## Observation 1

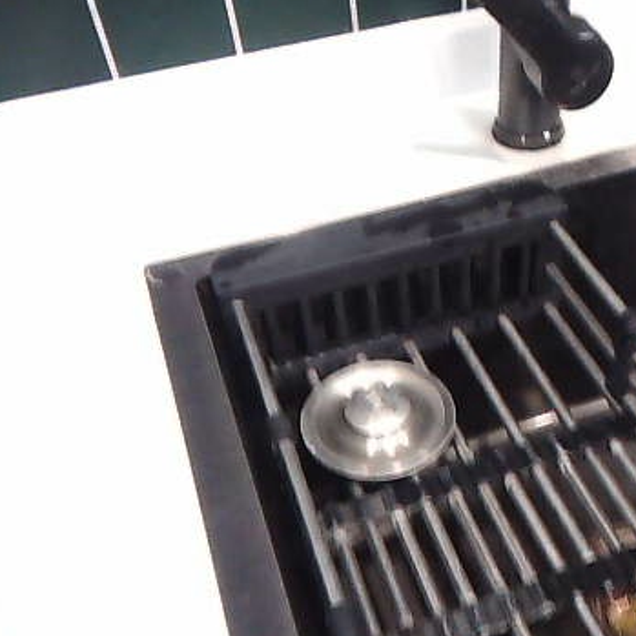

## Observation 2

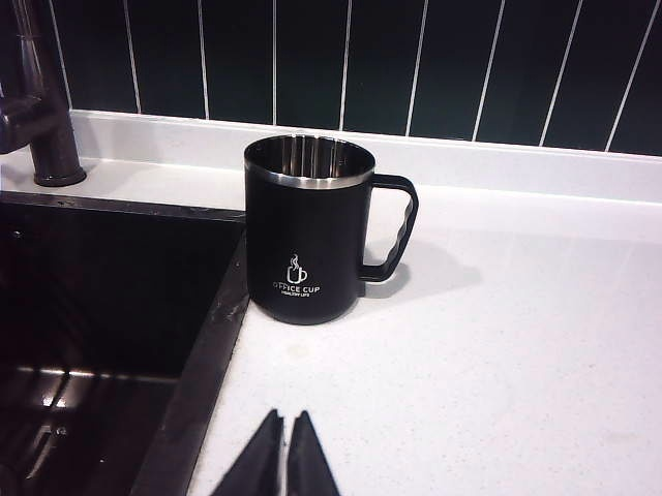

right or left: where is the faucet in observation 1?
right
